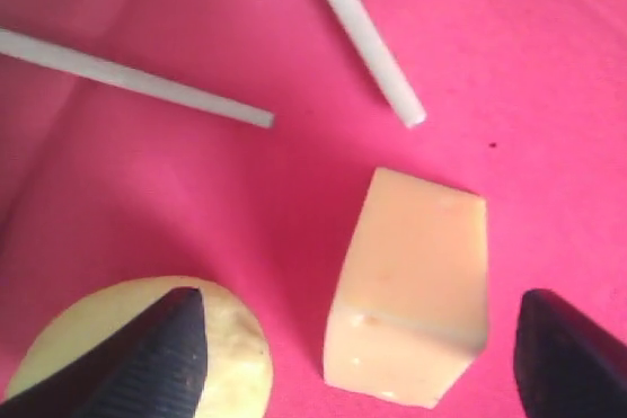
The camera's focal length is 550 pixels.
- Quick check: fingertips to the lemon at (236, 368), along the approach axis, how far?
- 13mm
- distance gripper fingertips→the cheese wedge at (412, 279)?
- 15mm
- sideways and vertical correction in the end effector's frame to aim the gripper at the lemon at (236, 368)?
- 32mm left, 21mm down
